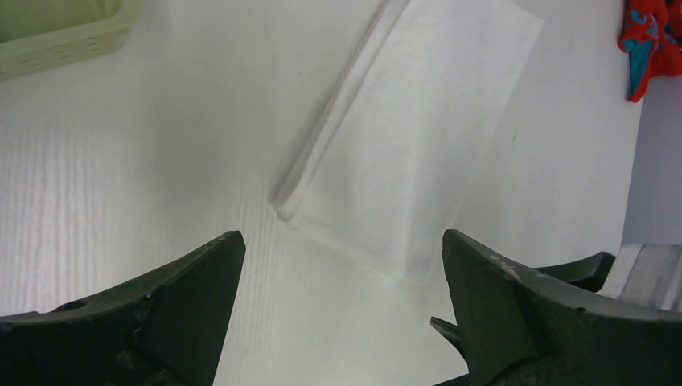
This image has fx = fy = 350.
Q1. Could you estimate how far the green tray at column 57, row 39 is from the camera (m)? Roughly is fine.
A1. Roughly 0.15 metres from the viewpoint.

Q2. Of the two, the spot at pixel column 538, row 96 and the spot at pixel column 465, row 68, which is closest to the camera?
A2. It looks like the spot at pixel column 465, row 68 is nearer.

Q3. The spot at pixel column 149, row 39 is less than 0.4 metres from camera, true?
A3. yes

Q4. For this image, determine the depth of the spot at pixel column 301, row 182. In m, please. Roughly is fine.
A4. About 0.30 metres from the camera.

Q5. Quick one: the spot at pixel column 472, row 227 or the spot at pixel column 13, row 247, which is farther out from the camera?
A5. The spot at pixel column 472, row 227 is farther.

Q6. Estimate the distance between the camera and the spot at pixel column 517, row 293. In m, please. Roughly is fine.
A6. 0.08 metres.

